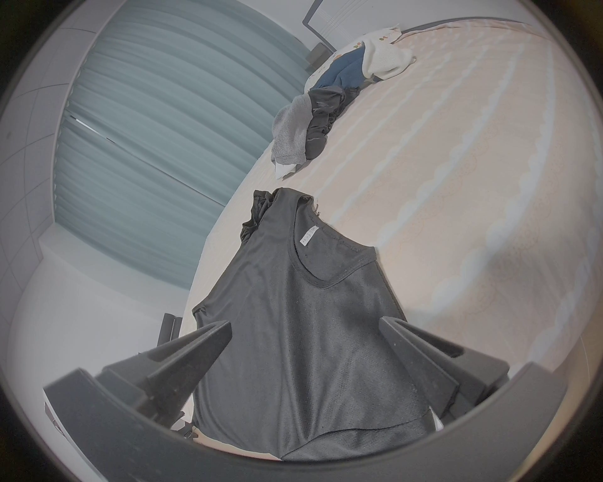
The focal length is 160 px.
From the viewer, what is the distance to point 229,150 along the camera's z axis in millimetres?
1289

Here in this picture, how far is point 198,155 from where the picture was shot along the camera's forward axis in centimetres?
122.9

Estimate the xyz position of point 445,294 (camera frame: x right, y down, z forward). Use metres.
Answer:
(0.097, 0.036, 0.084)

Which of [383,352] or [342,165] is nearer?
[383,352]

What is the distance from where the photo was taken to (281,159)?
35.4 centimetres

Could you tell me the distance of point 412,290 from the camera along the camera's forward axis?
10.4cm

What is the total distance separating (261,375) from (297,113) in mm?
492

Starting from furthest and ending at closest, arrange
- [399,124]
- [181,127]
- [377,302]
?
[181,127] → [399,124] → [377,302]

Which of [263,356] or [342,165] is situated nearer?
[263,356]

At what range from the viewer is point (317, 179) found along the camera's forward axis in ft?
0.956

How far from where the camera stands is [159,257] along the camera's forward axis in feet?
5.674

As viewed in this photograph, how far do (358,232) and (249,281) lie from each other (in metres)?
0.234

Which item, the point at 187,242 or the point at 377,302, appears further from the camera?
the point at 187,242

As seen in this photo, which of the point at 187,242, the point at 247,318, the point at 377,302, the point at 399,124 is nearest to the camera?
the point at 377,302

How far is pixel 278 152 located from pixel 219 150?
4.265 feet

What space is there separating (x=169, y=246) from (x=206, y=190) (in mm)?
933

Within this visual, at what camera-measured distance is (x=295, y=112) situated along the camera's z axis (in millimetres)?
312

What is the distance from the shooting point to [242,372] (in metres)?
0.203

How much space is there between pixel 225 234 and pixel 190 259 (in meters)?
1.633

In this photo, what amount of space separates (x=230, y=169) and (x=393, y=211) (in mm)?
1596

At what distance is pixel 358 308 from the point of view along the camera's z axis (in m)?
0.128

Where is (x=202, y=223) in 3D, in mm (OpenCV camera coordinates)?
(-1104, -192, 1639)

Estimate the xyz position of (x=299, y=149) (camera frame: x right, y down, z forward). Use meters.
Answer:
(-0.004, -0.197, 0.324)
